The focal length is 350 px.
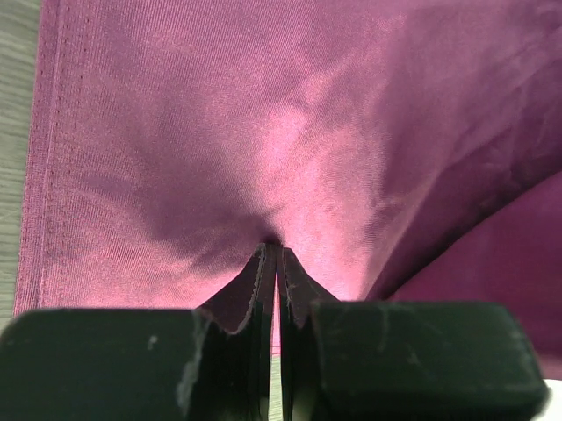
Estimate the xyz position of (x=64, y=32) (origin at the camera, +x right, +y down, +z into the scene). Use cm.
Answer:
(-5.5, -4.5, 8.6)

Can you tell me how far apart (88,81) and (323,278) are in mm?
133

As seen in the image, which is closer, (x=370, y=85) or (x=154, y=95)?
(x=154, y=95)

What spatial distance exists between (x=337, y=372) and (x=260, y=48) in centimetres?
10.5

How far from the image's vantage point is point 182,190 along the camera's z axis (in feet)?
0.396

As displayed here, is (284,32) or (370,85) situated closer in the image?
(284,32)

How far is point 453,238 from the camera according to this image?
0.209 meters

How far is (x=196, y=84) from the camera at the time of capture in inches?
4.21

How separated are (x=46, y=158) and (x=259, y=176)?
68 millimetres

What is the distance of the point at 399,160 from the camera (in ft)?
0.533

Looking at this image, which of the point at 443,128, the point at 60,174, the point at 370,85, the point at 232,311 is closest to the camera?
the point at 232,311

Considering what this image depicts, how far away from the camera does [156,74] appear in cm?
10.1

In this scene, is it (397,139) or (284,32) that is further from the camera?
(397,139)

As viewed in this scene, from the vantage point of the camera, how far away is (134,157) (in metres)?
0.108

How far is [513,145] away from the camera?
196mm

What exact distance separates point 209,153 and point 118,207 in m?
0.035

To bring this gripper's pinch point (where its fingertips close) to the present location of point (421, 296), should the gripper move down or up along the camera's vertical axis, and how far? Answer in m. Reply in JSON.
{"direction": "down", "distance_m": 0.028}

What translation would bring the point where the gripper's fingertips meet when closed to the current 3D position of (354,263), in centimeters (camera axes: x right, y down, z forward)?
(4.1, 0.9, 3.2)

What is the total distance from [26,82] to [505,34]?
7.40 inches

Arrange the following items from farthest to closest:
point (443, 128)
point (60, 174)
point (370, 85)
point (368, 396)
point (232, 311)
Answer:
point (443, 128), point (370, 85), point (60, 174), point (232, 311), point (368, 396)

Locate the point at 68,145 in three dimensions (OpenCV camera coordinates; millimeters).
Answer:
(-61, -19, 98)

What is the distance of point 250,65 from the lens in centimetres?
11.2

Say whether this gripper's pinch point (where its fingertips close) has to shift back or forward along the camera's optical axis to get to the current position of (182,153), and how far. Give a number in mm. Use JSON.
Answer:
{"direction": "back", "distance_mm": 35}

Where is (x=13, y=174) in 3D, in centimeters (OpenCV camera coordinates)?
(-7.5, -1.1, 9.5)

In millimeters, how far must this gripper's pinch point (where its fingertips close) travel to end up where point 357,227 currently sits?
46

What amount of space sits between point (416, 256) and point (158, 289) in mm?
144

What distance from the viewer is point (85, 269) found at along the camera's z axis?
0.118m
